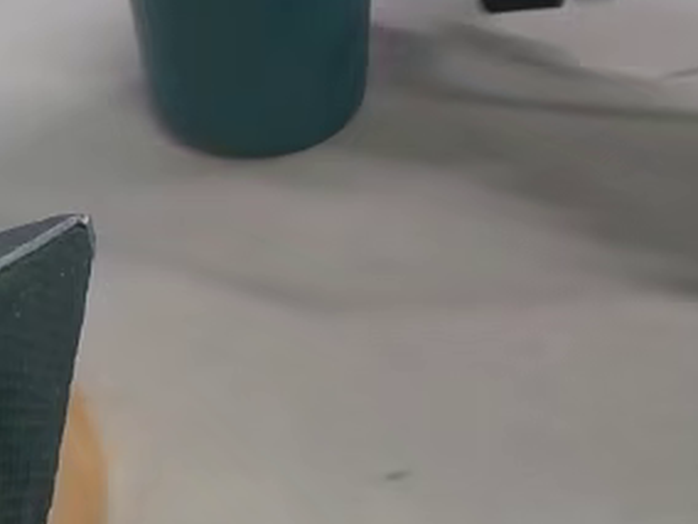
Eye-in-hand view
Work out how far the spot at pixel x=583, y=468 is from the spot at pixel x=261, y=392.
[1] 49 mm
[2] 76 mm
2
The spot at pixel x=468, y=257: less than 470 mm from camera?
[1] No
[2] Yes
2
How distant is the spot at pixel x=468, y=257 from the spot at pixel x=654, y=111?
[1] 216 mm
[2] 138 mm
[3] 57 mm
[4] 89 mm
4
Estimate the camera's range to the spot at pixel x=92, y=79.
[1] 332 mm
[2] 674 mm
1
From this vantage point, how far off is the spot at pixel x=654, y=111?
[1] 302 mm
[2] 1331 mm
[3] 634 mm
1
